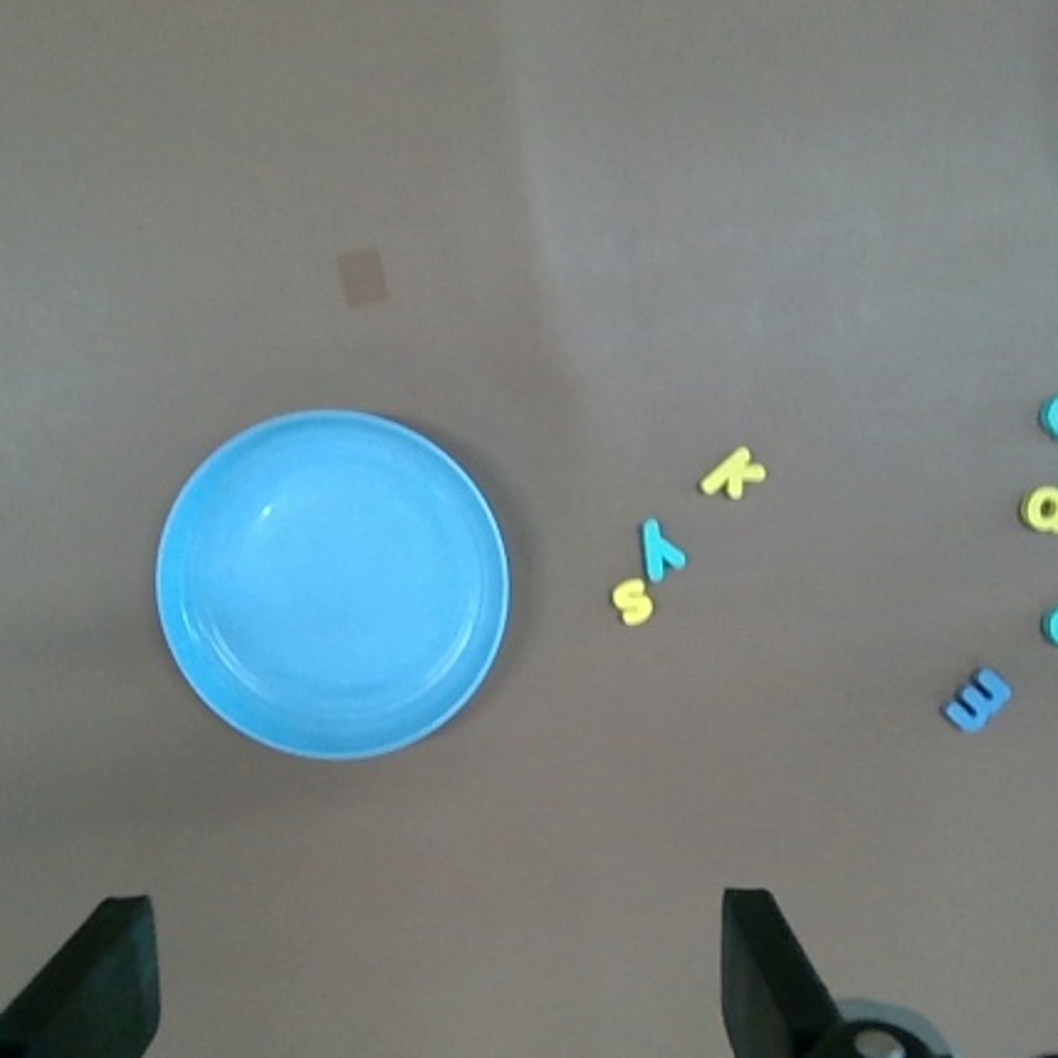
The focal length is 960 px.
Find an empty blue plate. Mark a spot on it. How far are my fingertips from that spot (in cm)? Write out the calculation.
Where the fingertips would meet: at (444, 911), depth ≈ 16.4 cm
Empty blue plate: at (332, 584), depth ≈ 56.1 cm
Ahead = object depth - fingertip depth = 56.1 - 16.4 = 39.7 cm
Right of the fingertips ≈ -9.0 cm
Down from the fingertips ≈ -4.2 cm
Straight-line distance = √(ahead² + right² + down²) = √(39.7² + (-9.0)² + (-4.2)²) = 40.9 cm
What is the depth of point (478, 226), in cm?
53.7
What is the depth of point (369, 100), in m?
0.527
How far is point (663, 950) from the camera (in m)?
0.600
